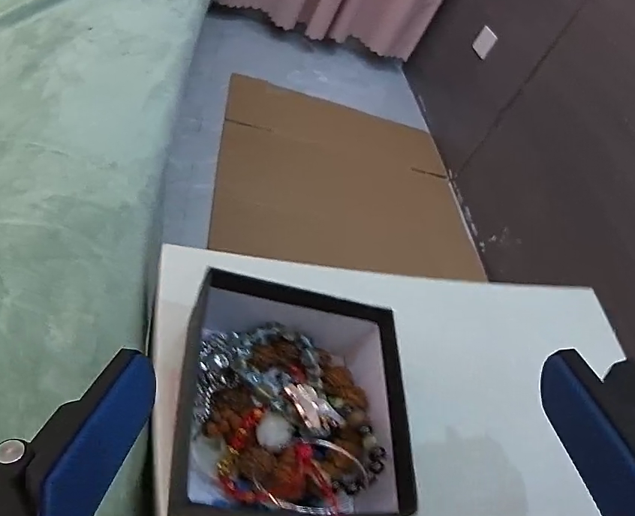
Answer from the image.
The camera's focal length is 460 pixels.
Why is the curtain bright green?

The curtain isn't green; it is pink.

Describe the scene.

An open box full of beads, bracelets and other trinkets sits on a white surface, with gripper fingers at both sides of the view. A green fabric-covered surface is on the left and a dark wall is on the right. Flattened cardboard lies on the grey floor, with a curtain hanging at the far end.

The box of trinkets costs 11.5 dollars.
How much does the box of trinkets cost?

11.5 dollars

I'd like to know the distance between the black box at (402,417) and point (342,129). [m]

1.157 m.

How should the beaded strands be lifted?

Slowly and gently, avoiding tangles.

